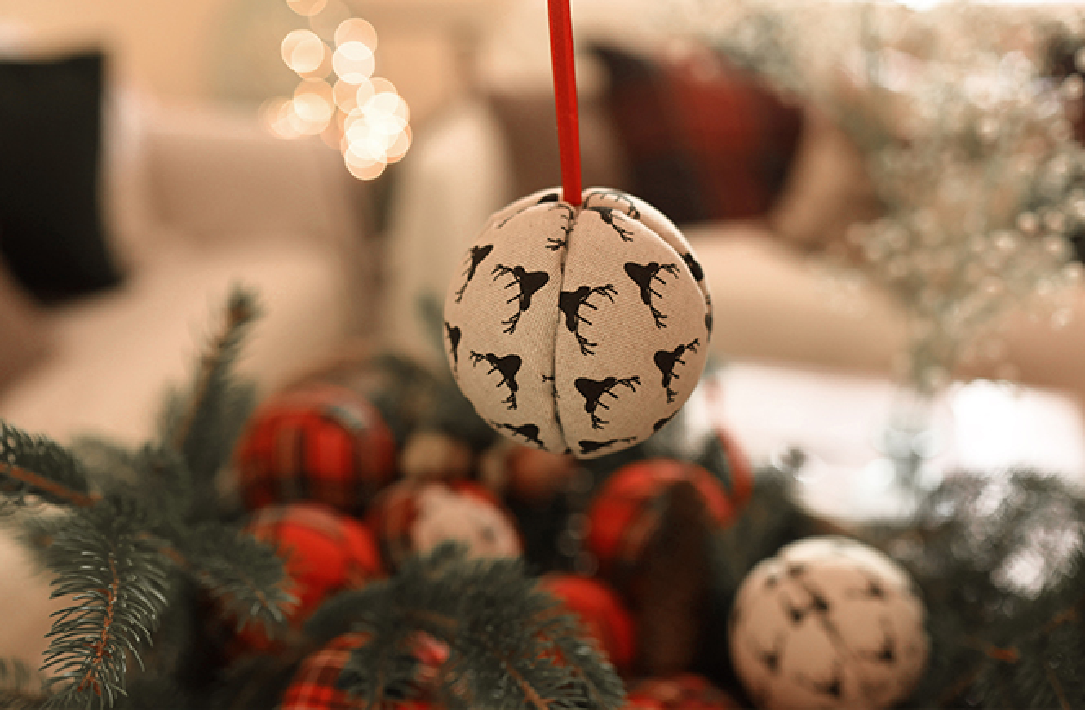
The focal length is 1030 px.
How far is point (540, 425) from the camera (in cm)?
32.2
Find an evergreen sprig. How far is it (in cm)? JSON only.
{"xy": [235, 578], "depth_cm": 38.1}
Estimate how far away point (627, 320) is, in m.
0.307
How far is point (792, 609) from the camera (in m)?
0.443
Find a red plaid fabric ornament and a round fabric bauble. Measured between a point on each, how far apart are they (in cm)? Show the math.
Red plaid fabric ornament: at (315, 449), depth ≈ 53.1 cm
Round fabric bauble: at (578, 322), depth ≈ 30.8 cm
Offset across the image ≈ 14.0 cm
Depth offset = 53.1 - 30.8 = 22.3 cm
Straight-line distance = √(offset across the image² + depth offset²) = √(14.0² + 22.3²) = 26.3 cm
